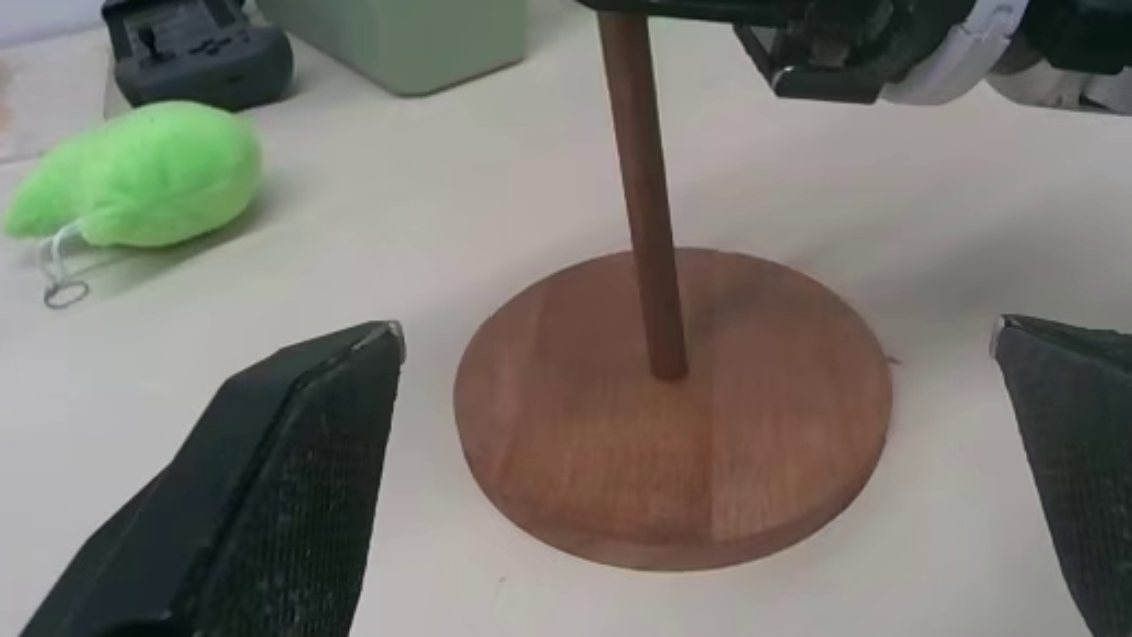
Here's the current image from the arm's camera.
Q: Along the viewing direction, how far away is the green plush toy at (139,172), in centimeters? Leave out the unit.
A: 34.5
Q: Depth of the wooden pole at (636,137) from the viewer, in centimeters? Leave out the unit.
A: 21.5
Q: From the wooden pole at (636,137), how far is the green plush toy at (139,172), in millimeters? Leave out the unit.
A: 237
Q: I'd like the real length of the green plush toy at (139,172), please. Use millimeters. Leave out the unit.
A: 94
